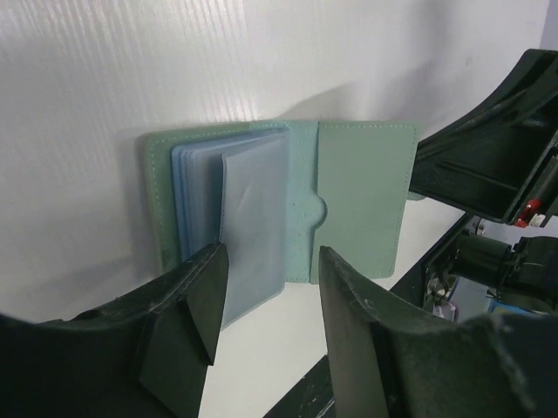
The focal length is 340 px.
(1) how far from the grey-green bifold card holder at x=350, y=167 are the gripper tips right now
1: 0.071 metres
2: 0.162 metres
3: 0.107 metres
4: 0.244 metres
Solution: 1
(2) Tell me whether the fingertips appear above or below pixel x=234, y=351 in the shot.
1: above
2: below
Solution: 1
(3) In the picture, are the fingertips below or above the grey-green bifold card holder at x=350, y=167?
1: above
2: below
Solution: 2
